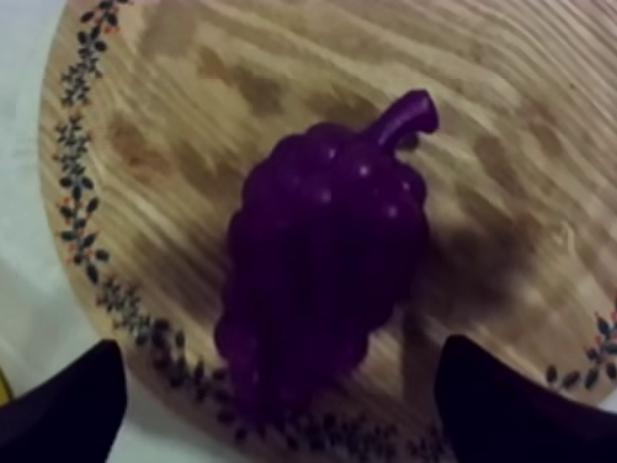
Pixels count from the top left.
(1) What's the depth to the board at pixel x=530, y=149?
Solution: approx. 185 mm
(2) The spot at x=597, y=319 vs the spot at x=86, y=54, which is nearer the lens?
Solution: the spot at x=597, y=319
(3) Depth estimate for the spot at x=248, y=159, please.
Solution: approx. 205 mm
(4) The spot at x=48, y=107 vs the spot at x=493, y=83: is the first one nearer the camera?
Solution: no
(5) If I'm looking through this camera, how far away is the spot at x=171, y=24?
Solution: approx. 203 mm
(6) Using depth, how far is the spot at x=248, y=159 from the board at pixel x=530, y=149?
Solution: approx. 122 mm
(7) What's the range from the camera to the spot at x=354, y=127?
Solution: approx. 197 mm
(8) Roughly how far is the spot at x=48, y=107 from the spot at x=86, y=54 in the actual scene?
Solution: approx. 35 mm
